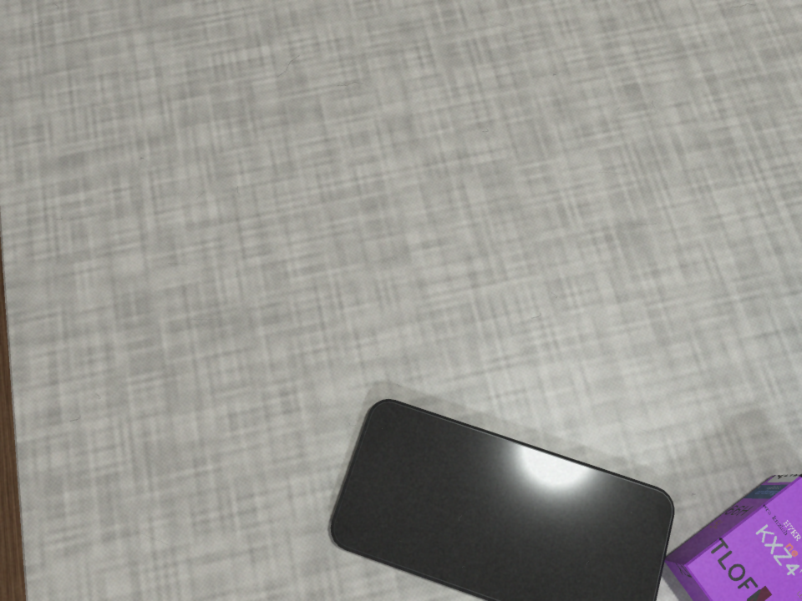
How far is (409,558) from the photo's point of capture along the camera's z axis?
307 millimetres

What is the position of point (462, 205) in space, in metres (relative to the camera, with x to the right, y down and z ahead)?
(0.033, -0.051, 0.363)

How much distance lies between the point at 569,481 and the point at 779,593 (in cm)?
9.5

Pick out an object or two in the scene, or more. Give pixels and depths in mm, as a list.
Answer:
- phone (498, 513): 312 mm

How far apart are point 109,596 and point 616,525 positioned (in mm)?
235

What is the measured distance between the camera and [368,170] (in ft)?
1.21

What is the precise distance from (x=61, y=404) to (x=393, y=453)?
166 millimetres

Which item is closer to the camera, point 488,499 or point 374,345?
point 488,499

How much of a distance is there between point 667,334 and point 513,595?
0.15 m

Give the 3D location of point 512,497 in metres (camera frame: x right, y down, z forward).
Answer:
(0.052, 0.092, 0.314)

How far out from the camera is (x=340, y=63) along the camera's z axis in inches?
15.25

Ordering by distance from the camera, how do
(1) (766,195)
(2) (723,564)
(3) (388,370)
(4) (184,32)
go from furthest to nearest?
(4) (184,32) → (1) (766,195) → (3) (388,370) → (2) (723,564)

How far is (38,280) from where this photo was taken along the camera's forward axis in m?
0.35

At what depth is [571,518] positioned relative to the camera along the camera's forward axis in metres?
0.31

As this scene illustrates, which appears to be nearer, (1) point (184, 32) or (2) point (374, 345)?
(2) point (374, 345)

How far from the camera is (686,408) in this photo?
33.3 cm

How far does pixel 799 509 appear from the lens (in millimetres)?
296

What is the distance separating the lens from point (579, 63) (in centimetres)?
38.7
